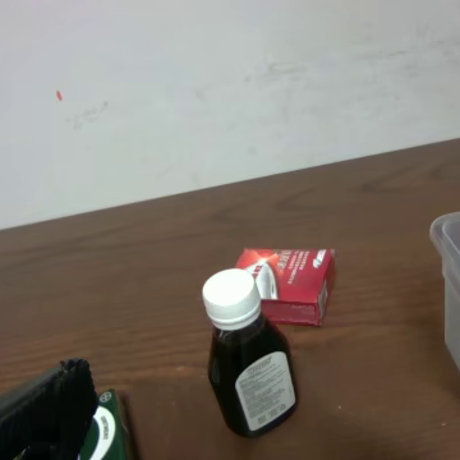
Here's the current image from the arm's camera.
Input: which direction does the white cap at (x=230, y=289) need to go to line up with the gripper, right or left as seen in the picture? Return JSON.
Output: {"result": "right"}
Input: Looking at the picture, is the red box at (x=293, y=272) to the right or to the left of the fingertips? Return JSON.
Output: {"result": "right"}
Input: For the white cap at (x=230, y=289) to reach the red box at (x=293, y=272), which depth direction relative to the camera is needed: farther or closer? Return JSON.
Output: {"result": "farther"}
